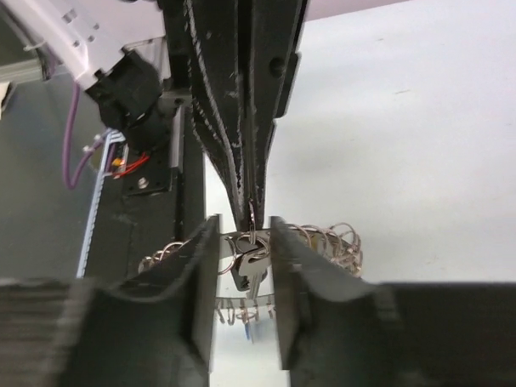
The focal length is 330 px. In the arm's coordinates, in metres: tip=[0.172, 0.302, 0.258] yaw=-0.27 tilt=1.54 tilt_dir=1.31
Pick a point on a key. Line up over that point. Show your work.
Key: at (254, 264)
Where the gripper would land: (255, 255)
Offset right in the image ≈ -0.002 m
Offset up in the image ≈ -0.001 m
Image right, in the arm's axes = (cos(yaw), sin(yaw)) = (cos(-0.27), sin(-0.27)) = (0.964, -0.267)
Image up, in the arm's axes = (-sin(yaw), cos(yaw)) = (0.267, 0.964)
Move = offset right × image right + offset up × image up = -0.002 × (0.964, -0.267) + (-0.001) × (0.267, 0.964) = (-0.002, 0.000) m
Target = tip + move = (0.172, 0.302) + (-0.002, 0.000) = (0.170, 0.302) m
Length of the move = √((-0.002)² + 0.000²) = 0.002 m
Already lined up (within 0.02 m)? 0.002 < 0.02, so yes
